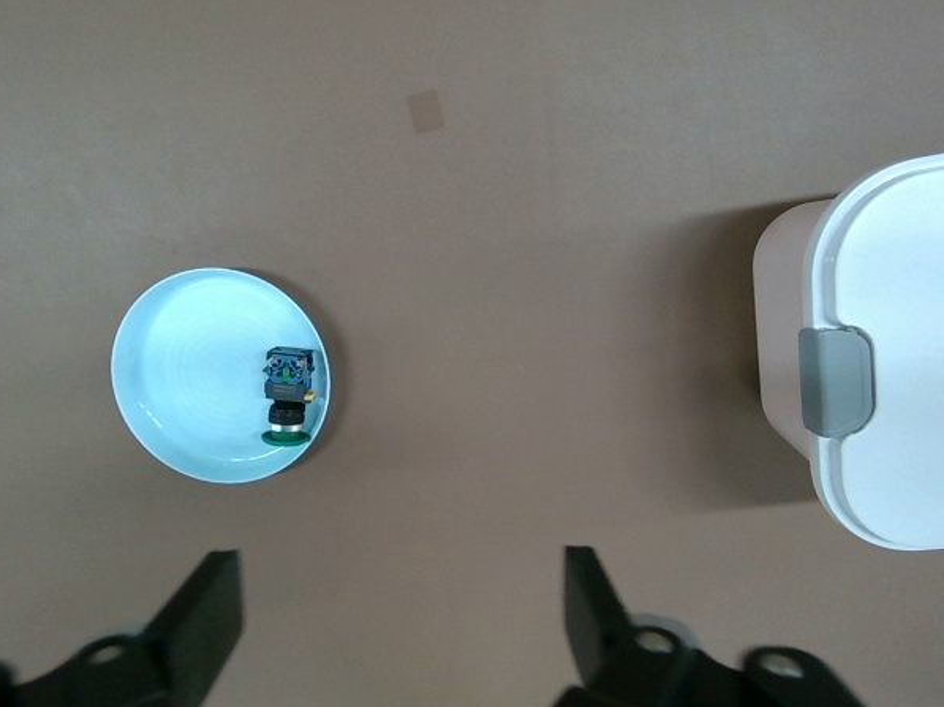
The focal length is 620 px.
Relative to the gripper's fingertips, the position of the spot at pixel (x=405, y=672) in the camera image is lower.
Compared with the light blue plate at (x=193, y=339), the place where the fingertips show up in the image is lower.
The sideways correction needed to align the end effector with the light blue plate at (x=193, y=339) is 20.4 cm to the left.
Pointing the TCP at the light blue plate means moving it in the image up.
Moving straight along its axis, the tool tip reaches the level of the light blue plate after 36.2 cm.
